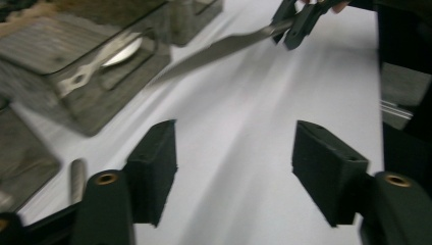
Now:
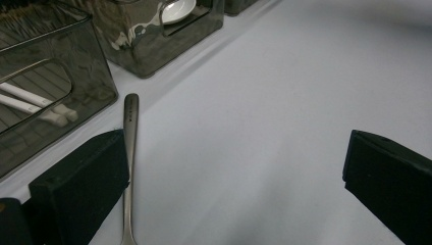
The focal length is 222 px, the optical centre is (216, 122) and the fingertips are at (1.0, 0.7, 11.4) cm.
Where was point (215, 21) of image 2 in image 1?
[163, 58]
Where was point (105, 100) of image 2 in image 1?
[45, 174]
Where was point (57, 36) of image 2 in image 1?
out of view
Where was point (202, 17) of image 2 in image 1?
[147, 59]
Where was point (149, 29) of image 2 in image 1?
[85, 89]
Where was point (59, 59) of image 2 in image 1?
out of view
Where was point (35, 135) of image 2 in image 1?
out of view
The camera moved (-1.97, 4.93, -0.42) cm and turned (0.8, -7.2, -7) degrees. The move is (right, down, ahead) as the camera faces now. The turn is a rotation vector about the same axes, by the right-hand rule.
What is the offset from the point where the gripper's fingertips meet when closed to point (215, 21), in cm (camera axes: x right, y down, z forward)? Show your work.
Match in image 1: (163, 58)
Lens distortion: small
Corrected for the turn = (163, 58) rotated by (-0.8, 7.2, 7) degrees = (200, 58)
Shift in y = 58 - 21 = 37 px
Pixels from centre = 58 - 122 = -64 px
Depth = (focal length * move down - pixels from centre * move ahead) / shift = (222 * 4.93 - (-64) * (-0.42)) / 37 = (1094.46 - 26.88) / 37 = 1067.58 / 37 = 28.9 cm
Right of the camera = (x - centre x) * depth / focal length = (215 - 216) * 28.9 / 222 = -0.1 cm
Down from the camera = (y - centre y) * depth / focal length = (21 - 122) * 28.9 / 222 = -13.1 cm
Offset = (right, down, depth) - fingertips = (-0.1, -13.1, 28.9) - (1.0, 0.7, 11.4) = (-1.1, -13.8, 17.5) cm
Between the fingers? no
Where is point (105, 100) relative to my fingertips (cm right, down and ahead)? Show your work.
Match in image 1: (45, 174)
Lens distortion: small
Corrected for the turn = (45, 174) rotated by (-0.8, 7.2, 7) degrees = (81, 155)
Shift in y = 155 - 100 = 55 px
Pixels from centre = 155 - 122 = 33 px
Depth = (focal length * move down - pixels from centre * move ahead) / shift = (222 * 4.93 - 33 * (-0.42)) / 55 = (1094.46 - (-13.86)) / 55 = 1108.32 / 55 = 20.2 cm
Right of the camera = (x - centre x) * depth / focal length = (105 - 216) * 20.2 / 222 = -10.1 cm
Down from the camera = (y - centre y) * depth / focal length = (100 - 122) * 20.2 / 222 = -2.0 cm
Offset = (right, down, depth) - fingertips = (-10.1, -2.0, 20.2) - (1.0, 0.7, 11.4) = (-11.1, -2.7, 8.8) cm
Between the fingers? no
